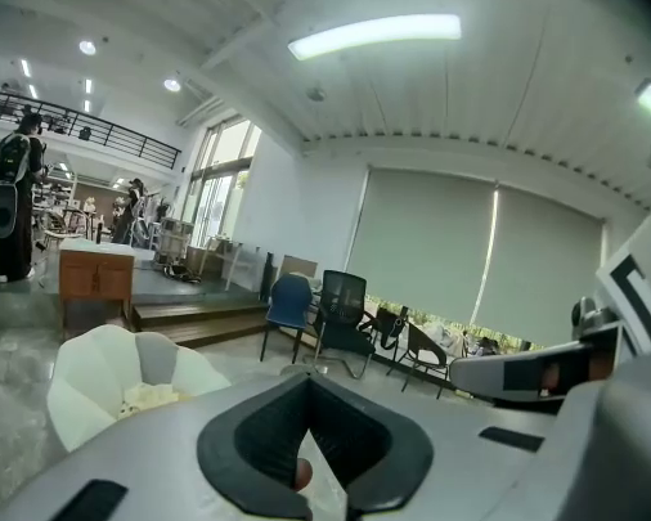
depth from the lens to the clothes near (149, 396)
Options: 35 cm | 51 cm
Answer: 51 cm
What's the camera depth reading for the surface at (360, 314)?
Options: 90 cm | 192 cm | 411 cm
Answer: 192 cm
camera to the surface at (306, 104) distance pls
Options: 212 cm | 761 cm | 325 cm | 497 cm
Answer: 212 cm
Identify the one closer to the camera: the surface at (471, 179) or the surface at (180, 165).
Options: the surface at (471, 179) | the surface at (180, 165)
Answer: the surface at (471, 179)
